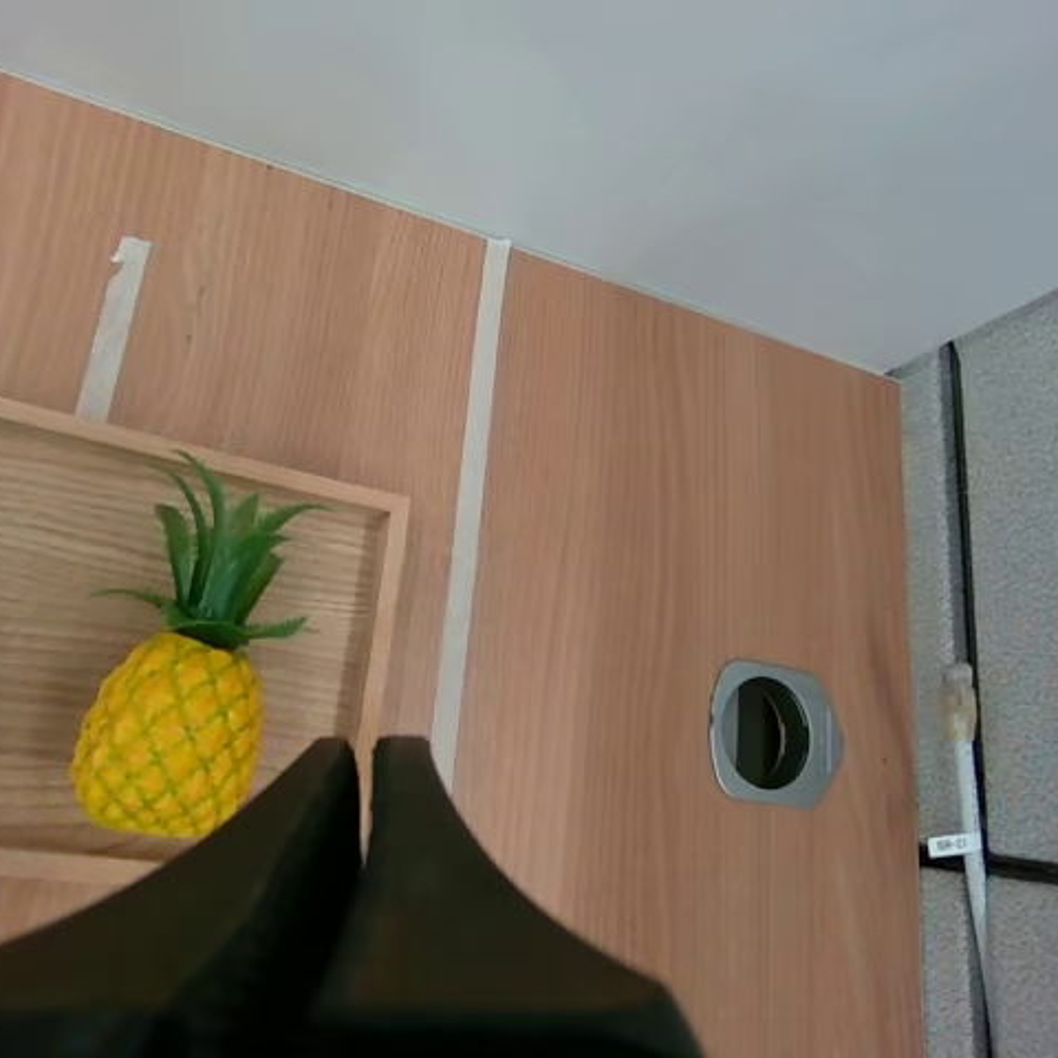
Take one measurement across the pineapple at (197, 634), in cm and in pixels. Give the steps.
Actual size ≈ 11.4 cm
Edge pixels: (134, 828), (241, 499)
Size in pixels = √((241 - 134)² + (828 - 499)²) = 346 px
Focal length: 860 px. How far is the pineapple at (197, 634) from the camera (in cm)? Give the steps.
Depth = focal length · actual size / size in pixels = 860 · 11.4 / 346 = 28.3 cm
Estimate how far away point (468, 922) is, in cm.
6.4
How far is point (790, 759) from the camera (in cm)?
43.2
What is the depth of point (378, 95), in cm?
35.2
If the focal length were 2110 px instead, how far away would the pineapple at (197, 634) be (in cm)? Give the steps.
Depth = focal length · actual size / size in pixels = 2110 · 11.4 / 346 = 69.5 cm
